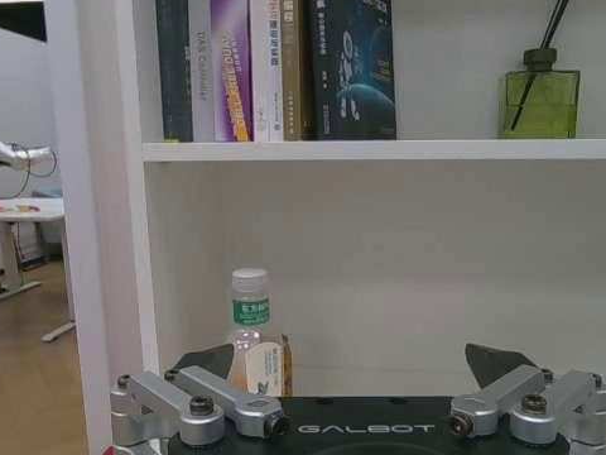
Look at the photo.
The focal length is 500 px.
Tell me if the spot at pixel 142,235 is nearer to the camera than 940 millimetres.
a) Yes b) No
a

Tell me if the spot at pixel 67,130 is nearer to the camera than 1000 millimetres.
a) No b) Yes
b

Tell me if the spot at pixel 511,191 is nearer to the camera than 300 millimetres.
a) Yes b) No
b

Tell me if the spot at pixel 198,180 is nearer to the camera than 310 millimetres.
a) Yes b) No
b

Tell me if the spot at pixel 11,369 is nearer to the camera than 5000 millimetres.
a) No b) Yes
b

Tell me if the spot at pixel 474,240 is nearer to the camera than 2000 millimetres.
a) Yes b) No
a

